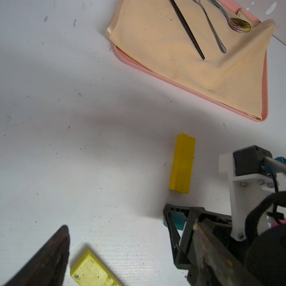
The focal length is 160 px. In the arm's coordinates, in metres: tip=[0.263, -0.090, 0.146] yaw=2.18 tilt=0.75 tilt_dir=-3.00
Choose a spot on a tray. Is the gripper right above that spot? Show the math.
Tray: at (264, 109)
Spot straight below the gripper: (92, 198)
Gap right in the image ≈ 0.382 m
Gap up in the image ≈ 0.164 m
Image right, in the arm's axes = (cos(yaw), sin(yaw)) = (cos(2.18), sin(2.18)) = (-0.572, 0.820)
Image up, in the arm's axes = (-sin(yaw), cos(yaw)) = (-0.820, -0.572)
Move = gap right × image right + gap up × image up = 0.382 × (-0.572, 0.820) + 0.164 × (-0.820, -0.572) = (-0.353, 0.219) m
New position = tip + move = (0.263, -0.090) + (-0.353, 0.219) = (-0.090, 0.129) m
Distance to move = √((-0.353)² + 0.219²) = 0.415 m
Lined up (within 0.02 m)? 0.415 ≥ 0.02, so no
